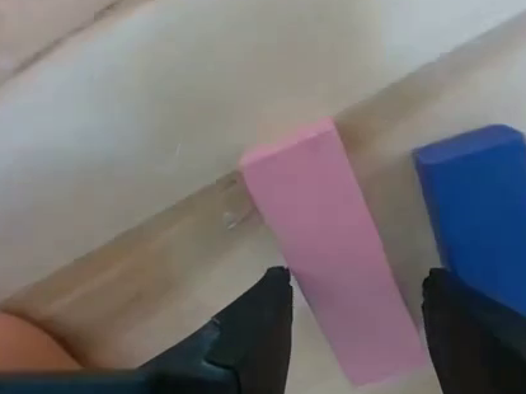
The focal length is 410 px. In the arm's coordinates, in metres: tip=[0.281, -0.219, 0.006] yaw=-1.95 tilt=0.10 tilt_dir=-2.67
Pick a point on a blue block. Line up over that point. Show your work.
Blue block: pixel (483, 223)
Where the gripper would land: (358, 281)
Gap right in the picture ≈ 0.030 m
Gap up in the picture ≈ 0.019 m
Picture right, in the arm's axes = (cos(yaw), sin(yaw)) = (cos(-1.95), sin(-1.95)) = (-0.370, -0.929)
Picture up, in the arm's axes = (-sin(yaw), cos(yaw)) = (0.929, -0.370)
Move = gap right × picture right + gap up × picture up = 0.030 × (-0.370, -0.929) + 0.019 × (0.929, -0.370) = (0.007, -0.035) m
New position = tip + move = (0.281, -0.219) + (0.007, -0.035) = (0.288, -0.254) m
Length of the move = √(0.007² + (-0.035)²) = 0.036 m
Lined up before the move (within 0.02 m)? 0.036 ≥ 0.02, so no
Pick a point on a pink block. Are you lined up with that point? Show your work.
Pink block: pixel (324, 240)
Where the gripper would land: (358, 281)
Gap right in the picture ≈ -0.009 m
Gap up in the picture ≈ 0.012 m
Picture right, in the arm's axes = (cos(yaw), sin(yaw)) = (cos(-1.95), sin(-1.95)) = (-0.370, -0.929)
Picture up, in the arm's axes = (-sin(yaw), cos(yaw)) = (0.929, -0.370)
Move = gap right × picture right + gap up × picture up = -0.009 × (-0.370, -0.929) + 0.012 × (0.929, -0.370) = (0.014, 0.004) m
New position = tip + move = (0.281, -0.219) + (0.014, 0.004) = (0.295, -0.215) m
Length of the move = √(0.014² + 0.004²) = 0.015 m
Lined up (within 0.02 m)? 0.015 < 0.02, so yes
